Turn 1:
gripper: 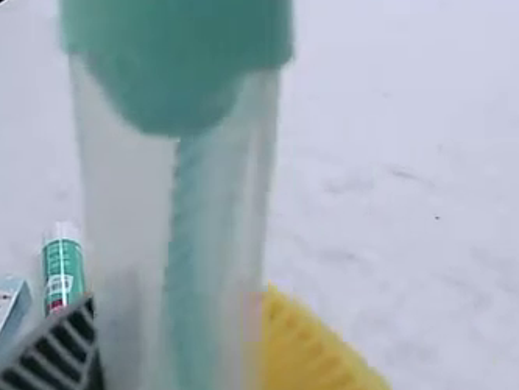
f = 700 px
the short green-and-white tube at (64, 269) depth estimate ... 34.6 cm
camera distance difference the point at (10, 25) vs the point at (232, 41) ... 44.7 cm
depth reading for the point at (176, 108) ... 8.0 cm
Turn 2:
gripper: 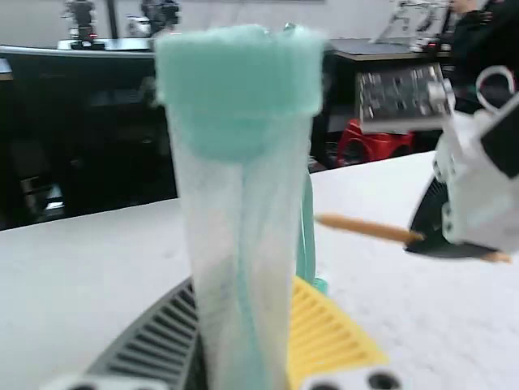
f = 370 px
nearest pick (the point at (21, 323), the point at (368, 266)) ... the point at (21, 323)
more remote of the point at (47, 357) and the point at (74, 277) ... the point at (74, 277)
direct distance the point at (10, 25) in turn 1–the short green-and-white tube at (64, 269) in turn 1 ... 26.1 cm
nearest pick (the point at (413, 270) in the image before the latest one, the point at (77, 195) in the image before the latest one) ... the point at (413, 270) in the image before the latest one
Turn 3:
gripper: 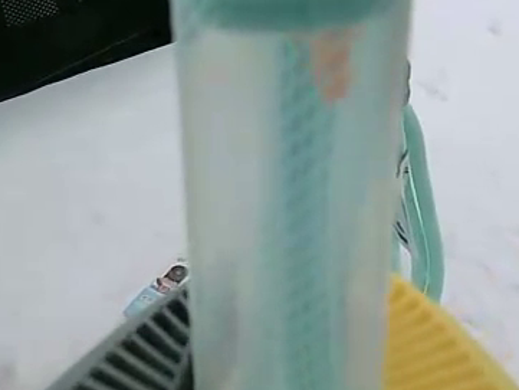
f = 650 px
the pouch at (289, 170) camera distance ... 11.0 cm
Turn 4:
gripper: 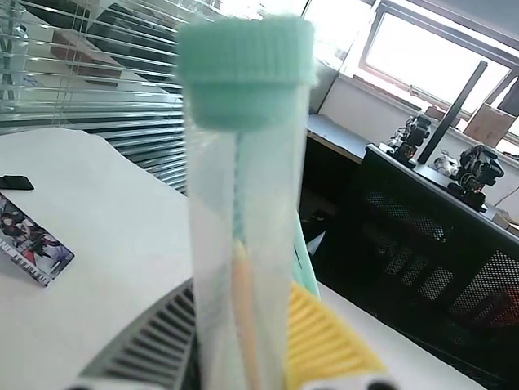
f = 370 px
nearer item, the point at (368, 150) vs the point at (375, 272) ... the point at (368, 150)
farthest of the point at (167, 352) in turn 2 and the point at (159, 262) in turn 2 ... the point at (159, 262) in turn 2
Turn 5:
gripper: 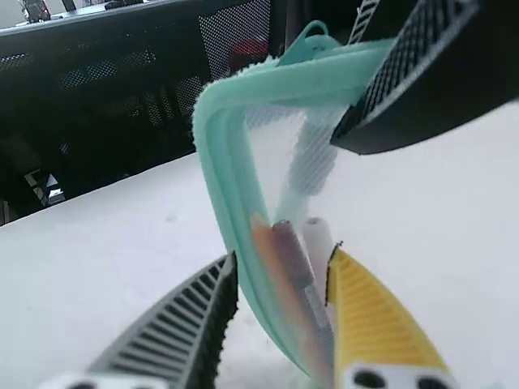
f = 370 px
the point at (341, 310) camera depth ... 10.2 cm
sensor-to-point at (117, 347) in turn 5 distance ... 8.7 cm
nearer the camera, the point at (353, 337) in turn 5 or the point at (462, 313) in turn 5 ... the point at (353, 337) in turn 5
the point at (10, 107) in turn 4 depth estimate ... 55.6 cm
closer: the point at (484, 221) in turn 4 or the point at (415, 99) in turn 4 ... the point at (484, 221) in turn 4
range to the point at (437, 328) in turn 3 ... 15.4 cm
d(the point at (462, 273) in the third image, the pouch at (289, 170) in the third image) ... 25.0 cm
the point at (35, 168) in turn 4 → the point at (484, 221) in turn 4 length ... 63.7 cm
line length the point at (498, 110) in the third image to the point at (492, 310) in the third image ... 17.9 cm
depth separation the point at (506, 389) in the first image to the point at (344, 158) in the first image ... 9.5 cm
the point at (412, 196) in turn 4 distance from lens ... 56.0 cm
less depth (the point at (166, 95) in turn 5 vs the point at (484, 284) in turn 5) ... the point at (484, 284) in turn 5
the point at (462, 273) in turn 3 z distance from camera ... 33.5 cm
